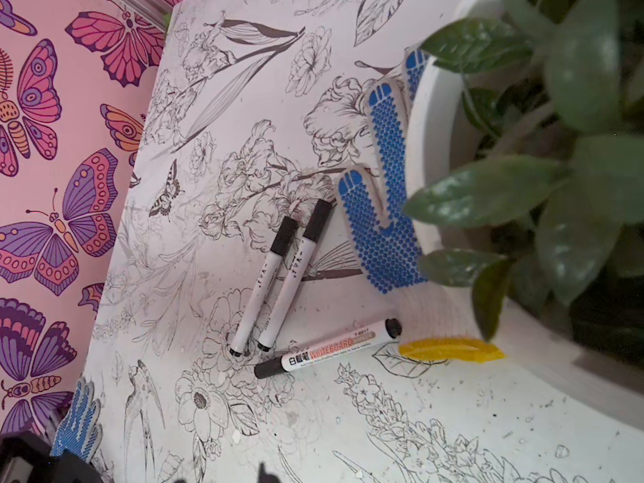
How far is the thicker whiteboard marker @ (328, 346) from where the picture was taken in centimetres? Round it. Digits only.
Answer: 31
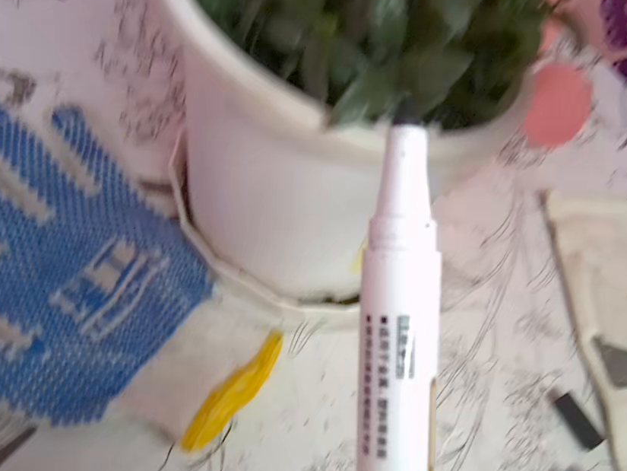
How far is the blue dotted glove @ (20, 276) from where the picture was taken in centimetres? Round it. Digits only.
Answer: 27
